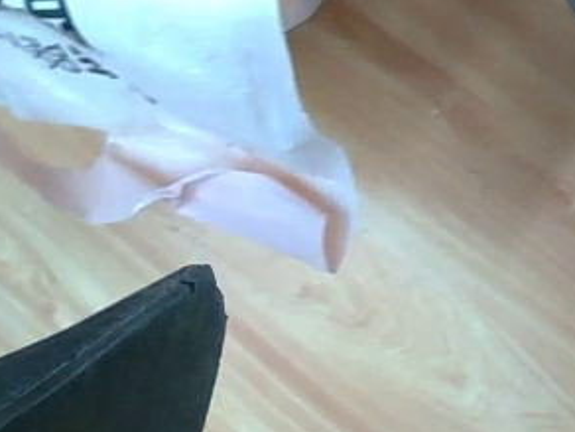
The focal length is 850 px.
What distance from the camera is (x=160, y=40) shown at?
202 mm

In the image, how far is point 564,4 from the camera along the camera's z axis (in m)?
0.33

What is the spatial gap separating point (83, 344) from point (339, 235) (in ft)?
0.44

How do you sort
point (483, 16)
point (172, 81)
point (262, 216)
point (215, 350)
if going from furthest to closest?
point (483, 16), point (262, 216), point (172, 81), point (215, 350)

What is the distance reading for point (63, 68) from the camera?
10.35 inches

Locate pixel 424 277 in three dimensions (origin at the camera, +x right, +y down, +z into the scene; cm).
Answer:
(5.9, 2.6, 35.9)

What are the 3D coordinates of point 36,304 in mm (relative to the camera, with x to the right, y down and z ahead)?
(-115, 41, 435)

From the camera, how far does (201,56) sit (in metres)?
0.20

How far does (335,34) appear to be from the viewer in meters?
0.36

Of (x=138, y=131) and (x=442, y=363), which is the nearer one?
(x=138, y=131)

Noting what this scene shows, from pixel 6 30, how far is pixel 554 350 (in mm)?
232

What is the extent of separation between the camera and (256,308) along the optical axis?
391mm

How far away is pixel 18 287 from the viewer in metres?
0.44

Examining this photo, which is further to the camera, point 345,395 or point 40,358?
point 345,395

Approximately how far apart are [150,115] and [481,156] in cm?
14.8

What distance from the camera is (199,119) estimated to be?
0.22 m

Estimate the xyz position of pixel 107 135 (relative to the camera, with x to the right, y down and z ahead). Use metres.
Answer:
(-0.054, -0.025, 0.280)

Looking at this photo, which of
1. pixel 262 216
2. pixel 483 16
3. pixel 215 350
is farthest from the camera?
pixel 483 16

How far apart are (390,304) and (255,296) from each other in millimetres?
63

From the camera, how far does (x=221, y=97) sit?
207 mm

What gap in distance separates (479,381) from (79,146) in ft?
0.69

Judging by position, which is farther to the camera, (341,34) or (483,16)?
(341,34)
